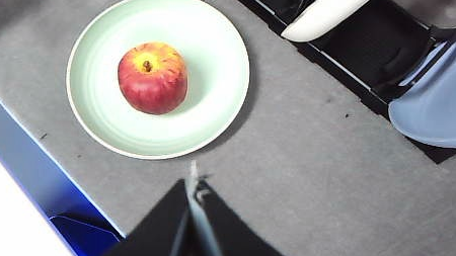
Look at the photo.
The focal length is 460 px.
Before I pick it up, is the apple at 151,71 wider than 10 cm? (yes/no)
no

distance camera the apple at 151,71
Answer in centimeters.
~45.0 cm

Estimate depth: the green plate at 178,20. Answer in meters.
~0.536 m

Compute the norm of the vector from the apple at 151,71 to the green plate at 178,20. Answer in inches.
~4.4 in

